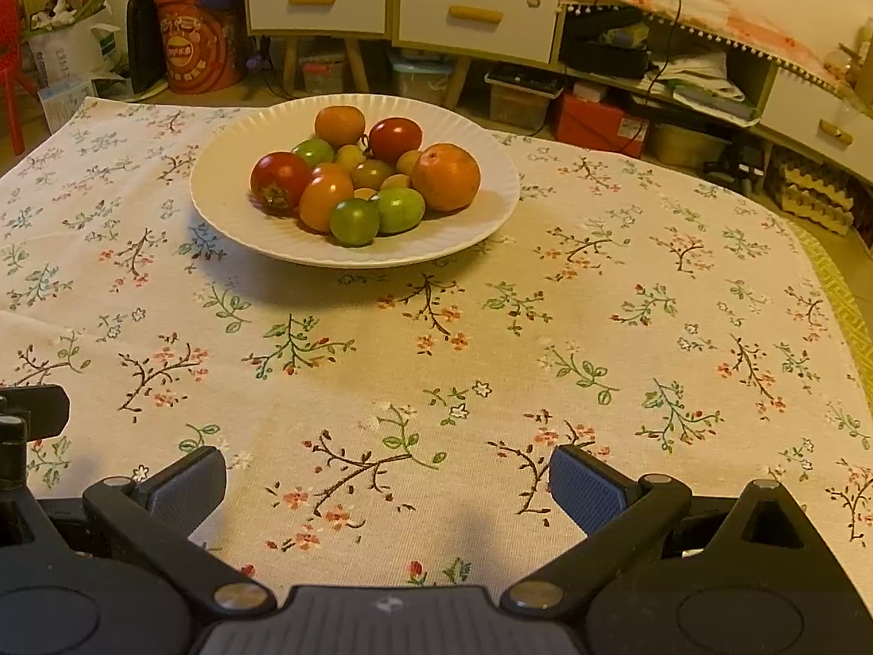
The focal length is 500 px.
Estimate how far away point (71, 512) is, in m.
0.075
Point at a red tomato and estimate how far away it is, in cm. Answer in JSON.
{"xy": [281, 178], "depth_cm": 28.6}
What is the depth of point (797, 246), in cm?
33.5
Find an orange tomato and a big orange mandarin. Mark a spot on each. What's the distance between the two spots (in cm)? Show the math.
Orange tomato: at (329, 190), depth ~ 28.5 cm
Big orange mandarin: at (445, 174), depth ~ 28.5 cm
Offset across the image ~ 6.9 cm
Depth offset = 28.5 - 28.5 = 0.0 cm
Total distance = sqrt(offset across the image**2 + depth offset**2) = sqrt(6.9**2 + 0.0**2) = 6.9 cm
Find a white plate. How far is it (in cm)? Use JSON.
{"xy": [217, 184], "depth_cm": 30.0}
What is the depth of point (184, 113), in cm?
45.9
